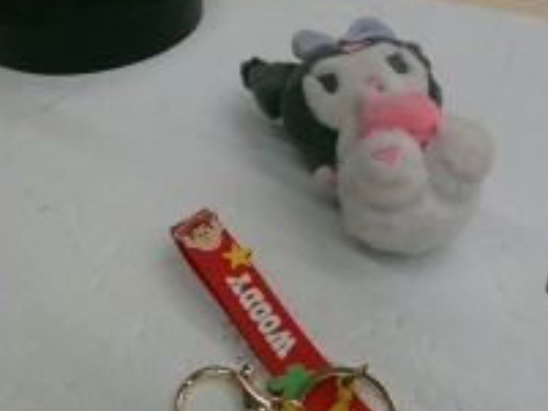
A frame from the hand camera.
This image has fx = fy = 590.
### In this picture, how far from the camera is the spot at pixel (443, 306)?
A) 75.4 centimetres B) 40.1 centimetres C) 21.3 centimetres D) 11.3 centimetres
C

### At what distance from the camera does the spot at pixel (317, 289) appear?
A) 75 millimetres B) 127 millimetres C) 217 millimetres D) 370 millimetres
C

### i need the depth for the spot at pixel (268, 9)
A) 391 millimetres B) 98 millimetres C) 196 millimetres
A

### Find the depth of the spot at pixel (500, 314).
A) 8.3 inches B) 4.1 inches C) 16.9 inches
A

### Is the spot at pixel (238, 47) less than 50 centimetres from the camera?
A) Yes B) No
A

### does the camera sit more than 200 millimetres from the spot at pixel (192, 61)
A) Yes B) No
A

